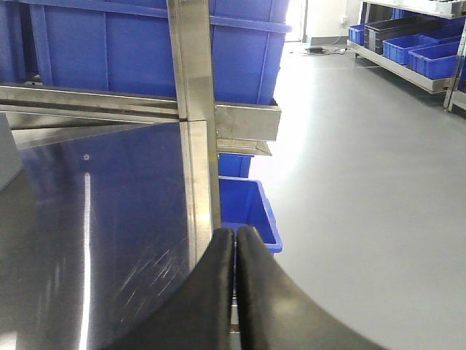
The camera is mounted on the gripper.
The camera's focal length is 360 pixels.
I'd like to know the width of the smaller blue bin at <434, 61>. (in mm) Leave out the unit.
335
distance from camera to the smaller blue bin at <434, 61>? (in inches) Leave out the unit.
102.9
